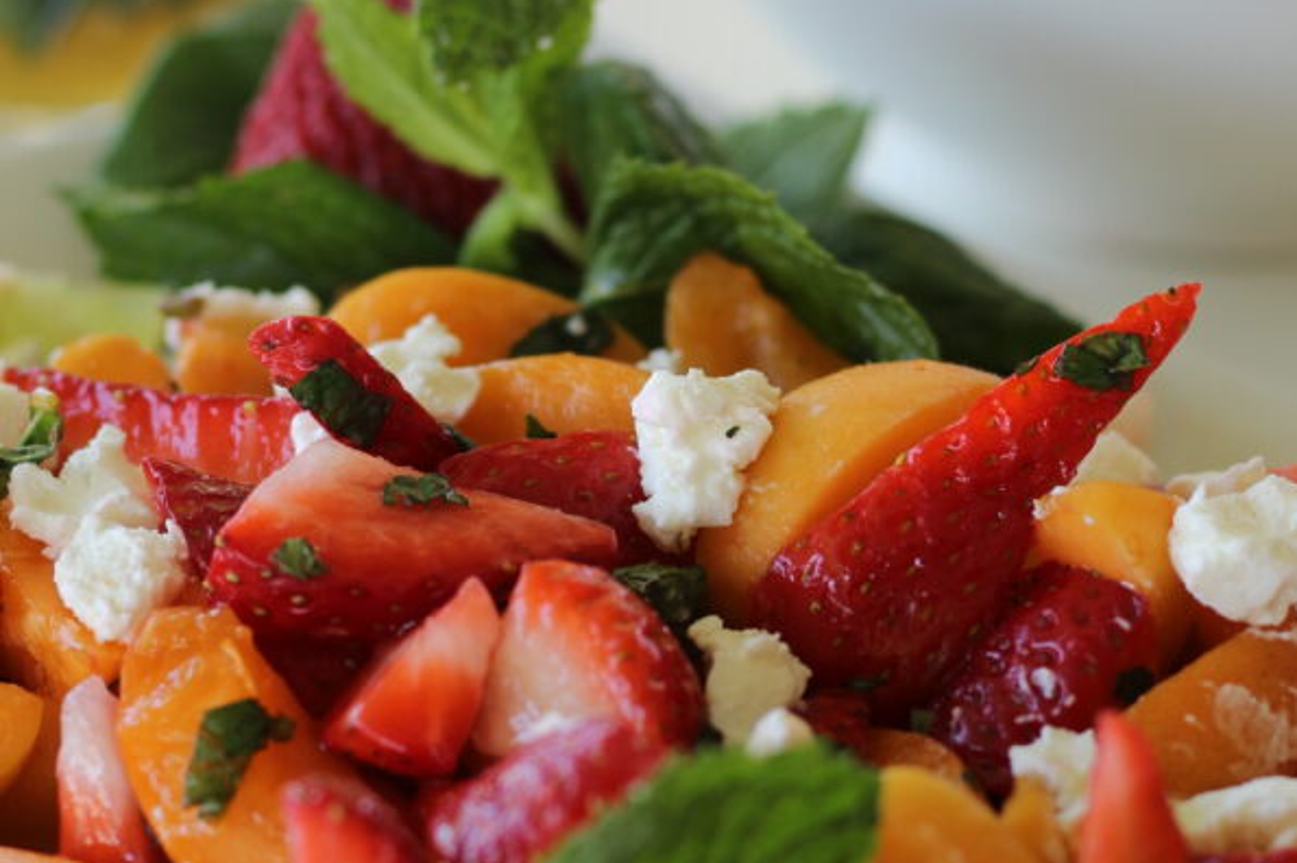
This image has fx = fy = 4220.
* **camera range gap the whole strawberry at (347,125) over the white cheese crumble at (1282,563) (centimeters):** 10.5
* **farther from lens, the surface at (1019,142) or the red strawberry at (958,513):** surface at (1019,142)
* **the apricot slice at (164,759) depth (centimeters):** 35.8
* **the surface at (116,245) range from camera (centimeters):** 46.6
* **the surface at (332,643) depth (centimeters):** 36.8
* **camera range to the surface at (173,809) (centimeters):** 35.5
